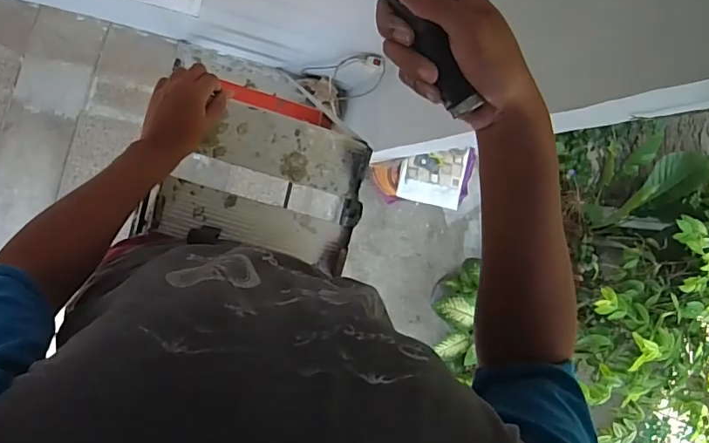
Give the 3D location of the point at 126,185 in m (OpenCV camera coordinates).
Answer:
(-0.253, -0.038, 0.559)

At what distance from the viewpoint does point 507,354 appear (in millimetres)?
470

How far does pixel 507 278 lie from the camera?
1.456 ft

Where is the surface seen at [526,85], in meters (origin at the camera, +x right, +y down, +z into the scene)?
(0.126, -0.091, 0.360)

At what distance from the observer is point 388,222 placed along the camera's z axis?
2.845 metres

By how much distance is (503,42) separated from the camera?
13.39 inches

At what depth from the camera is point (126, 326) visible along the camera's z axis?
0.875ft

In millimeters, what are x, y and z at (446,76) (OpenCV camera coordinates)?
(66, -97, 360)

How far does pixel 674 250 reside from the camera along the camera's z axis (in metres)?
2.193

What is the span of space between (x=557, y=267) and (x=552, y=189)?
0.067 metres

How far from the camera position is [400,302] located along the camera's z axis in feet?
9.403

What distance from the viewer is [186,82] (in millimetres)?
632

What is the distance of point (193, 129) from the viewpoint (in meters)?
0.622
